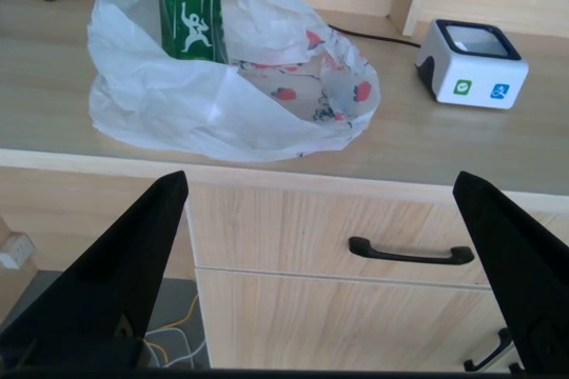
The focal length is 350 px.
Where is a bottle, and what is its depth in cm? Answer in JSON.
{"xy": [191, 19], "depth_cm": 32.0}
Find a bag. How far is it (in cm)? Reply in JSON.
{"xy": [233, 125], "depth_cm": 23.7}
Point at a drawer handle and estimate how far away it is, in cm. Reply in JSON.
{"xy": [460, 257], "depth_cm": 34.7}
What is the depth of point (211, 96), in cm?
21.7
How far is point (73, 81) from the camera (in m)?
0.36
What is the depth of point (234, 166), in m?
0.28
